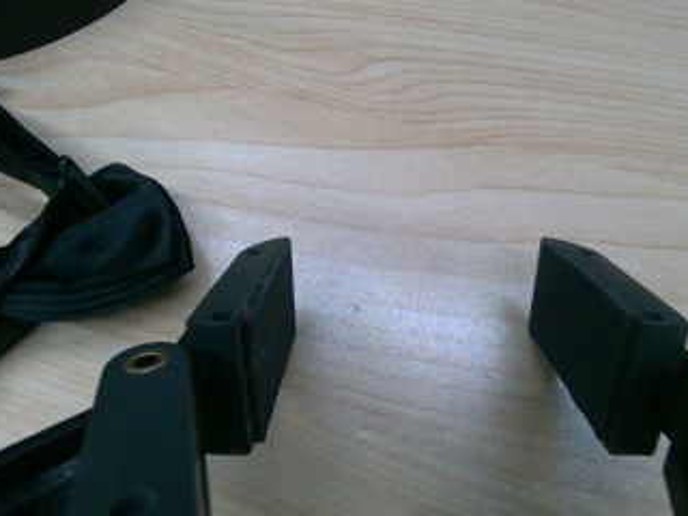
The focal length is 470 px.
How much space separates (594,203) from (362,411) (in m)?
0.083

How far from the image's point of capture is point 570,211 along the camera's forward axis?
0.122m

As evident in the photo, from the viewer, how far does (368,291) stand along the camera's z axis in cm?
11.4

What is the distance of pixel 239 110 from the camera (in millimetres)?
145

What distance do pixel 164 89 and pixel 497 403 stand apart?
13.4cm

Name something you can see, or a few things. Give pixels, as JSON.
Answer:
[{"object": "bow tie", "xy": [82, 259]}]

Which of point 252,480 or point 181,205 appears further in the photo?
point 181,205

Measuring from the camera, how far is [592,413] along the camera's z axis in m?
0.072

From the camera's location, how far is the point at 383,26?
162 millimetres

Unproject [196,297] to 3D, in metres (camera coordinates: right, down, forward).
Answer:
(-0.035, 0.010, 0.115)

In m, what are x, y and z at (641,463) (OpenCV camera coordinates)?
(0.061, 0.042, 0.091)

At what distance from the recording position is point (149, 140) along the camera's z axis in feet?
0.463

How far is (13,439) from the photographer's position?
102 millimetres

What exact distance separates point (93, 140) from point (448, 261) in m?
0.109

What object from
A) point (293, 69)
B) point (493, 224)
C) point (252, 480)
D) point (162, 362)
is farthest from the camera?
point (293, 69)

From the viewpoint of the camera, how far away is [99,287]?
10.4 centimetres

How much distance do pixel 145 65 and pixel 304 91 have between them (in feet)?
0.180
